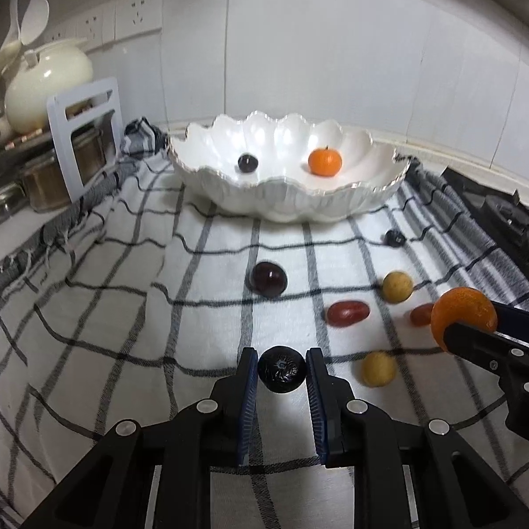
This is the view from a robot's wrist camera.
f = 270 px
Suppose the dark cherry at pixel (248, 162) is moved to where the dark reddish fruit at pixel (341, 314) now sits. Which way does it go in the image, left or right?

right

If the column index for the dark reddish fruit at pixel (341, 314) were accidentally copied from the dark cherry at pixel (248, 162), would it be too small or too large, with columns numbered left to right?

too small

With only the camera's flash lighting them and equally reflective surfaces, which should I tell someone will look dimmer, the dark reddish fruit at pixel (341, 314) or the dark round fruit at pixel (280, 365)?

the dark reddish fruit

